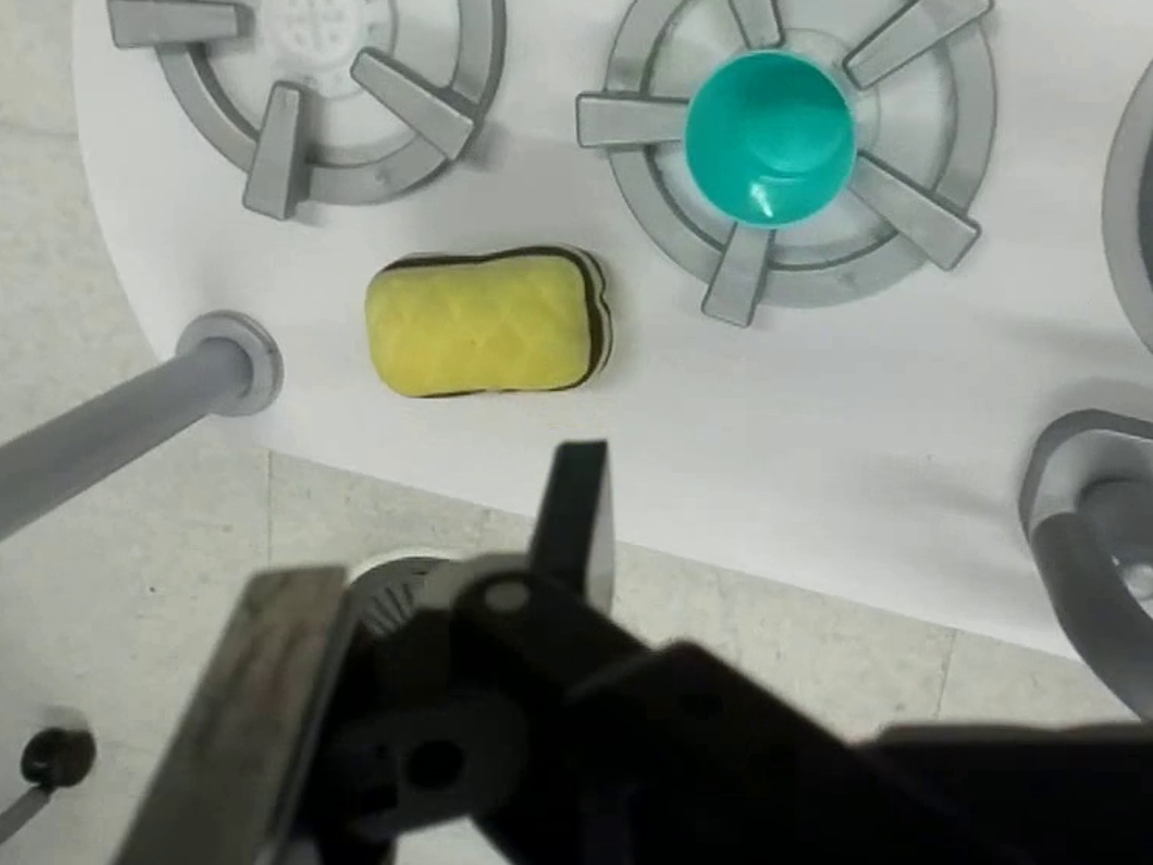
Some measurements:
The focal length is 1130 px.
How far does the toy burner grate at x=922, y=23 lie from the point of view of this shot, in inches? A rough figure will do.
15 inches

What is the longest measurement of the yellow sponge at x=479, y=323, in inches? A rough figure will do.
4 inches

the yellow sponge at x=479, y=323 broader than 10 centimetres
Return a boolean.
false

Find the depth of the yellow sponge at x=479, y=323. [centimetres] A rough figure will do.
43 centimetres

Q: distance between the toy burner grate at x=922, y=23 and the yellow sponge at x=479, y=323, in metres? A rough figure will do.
0.19 metres

